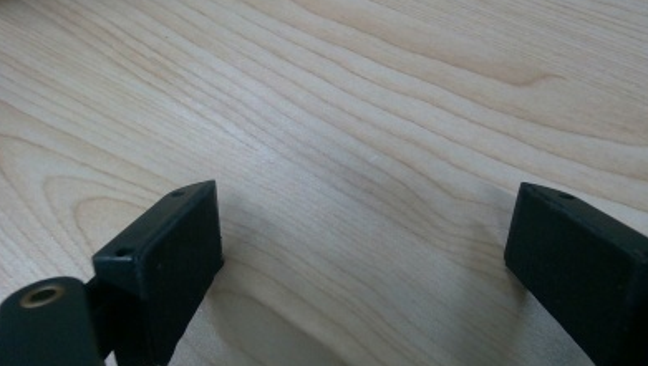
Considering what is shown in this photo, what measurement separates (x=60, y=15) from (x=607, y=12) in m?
0.225

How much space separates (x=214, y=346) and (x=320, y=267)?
0.108ft

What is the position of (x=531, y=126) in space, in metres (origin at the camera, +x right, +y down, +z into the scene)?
(0.069, -0.019, 0.119)

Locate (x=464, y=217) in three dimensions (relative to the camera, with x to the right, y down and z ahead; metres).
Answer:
(0.041, 0.010, 0.104)

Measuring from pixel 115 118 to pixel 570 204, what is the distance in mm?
136

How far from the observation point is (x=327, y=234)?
102 millimetres

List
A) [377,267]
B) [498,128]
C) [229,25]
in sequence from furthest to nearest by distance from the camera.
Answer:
1. [229,25]
2. [498,128]
3. [377,267]

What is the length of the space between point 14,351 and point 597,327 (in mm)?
90

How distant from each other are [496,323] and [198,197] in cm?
7.9

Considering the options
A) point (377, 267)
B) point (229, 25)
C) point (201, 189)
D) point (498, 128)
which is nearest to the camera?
point (201, 189)

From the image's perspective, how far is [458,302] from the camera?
9.3 cm

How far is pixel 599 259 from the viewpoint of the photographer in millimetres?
65

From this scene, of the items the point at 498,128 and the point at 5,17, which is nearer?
the point at 498,128

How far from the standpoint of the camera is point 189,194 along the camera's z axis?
0.075 meters

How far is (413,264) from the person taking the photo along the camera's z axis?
3.85 inches

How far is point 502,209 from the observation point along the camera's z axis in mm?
105

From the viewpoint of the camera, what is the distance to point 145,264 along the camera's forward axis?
54mm

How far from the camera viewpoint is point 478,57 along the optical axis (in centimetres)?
13.5

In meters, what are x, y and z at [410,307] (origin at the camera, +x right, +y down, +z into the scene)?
(0.022, 0.032, 0.092)

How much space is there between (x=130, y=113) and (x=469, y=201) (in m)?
0.116

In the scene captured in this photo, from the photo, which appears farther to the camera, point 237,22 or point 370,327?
point 237,22

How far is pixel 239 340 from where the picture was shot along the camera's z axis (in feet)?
0.293
